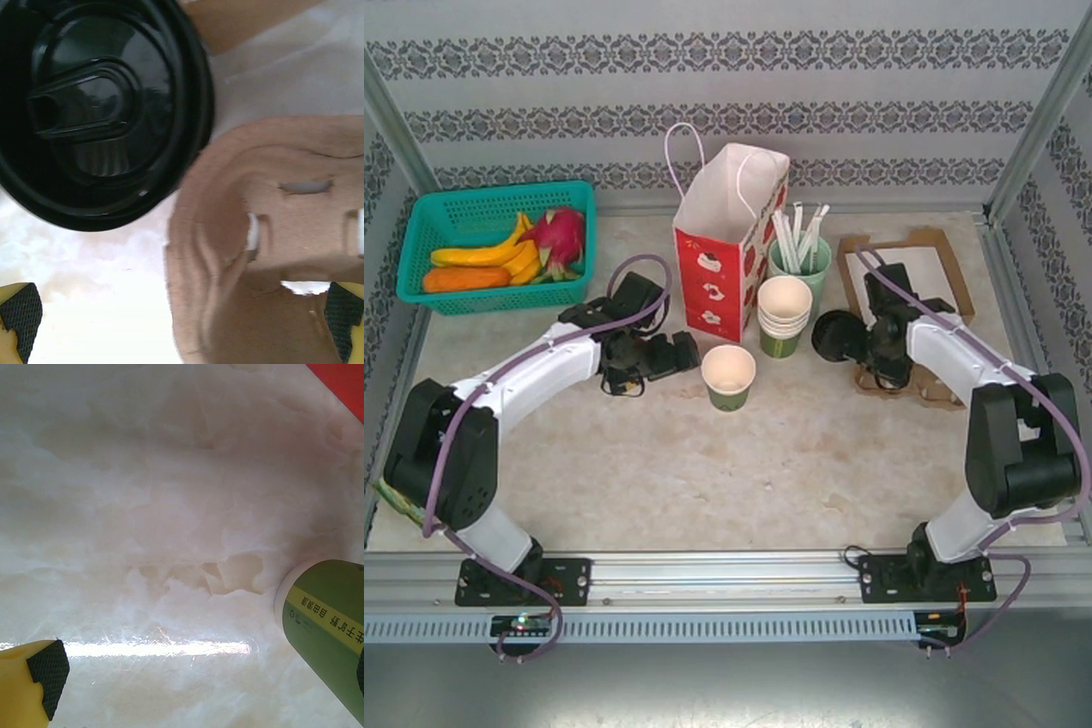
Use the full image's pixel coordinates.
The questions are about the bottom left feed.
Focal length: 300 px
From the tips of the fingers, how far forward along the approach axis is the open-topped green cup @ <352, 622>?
Roughly 1.4 in ahead of the tips.
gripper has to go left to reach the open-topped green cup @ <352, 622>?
No.
